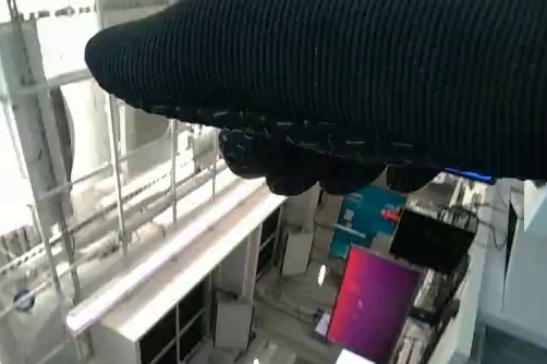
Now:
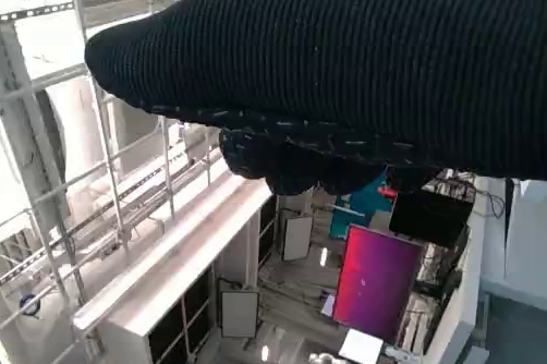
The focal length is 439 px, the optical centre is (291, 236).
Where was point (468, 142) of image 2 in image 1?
on the gripper
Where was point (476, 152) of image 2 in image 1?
on the gripper
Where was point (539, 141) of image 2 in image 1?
on the gripper
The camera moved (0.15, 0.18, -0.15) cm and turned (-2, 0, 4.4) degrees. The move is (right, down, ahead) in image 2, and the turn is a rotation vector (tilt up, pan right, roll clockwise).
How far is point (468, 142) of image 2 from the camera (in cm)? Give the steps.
Match in image 1: it moves with the camera, so can't triangulate
Depth ≈ 6.3 cm
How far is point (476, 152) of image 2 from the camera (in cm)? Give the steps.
Match in image 1: it moves with the camera, so can't triangulate
Depth ≈ 6.3 cm
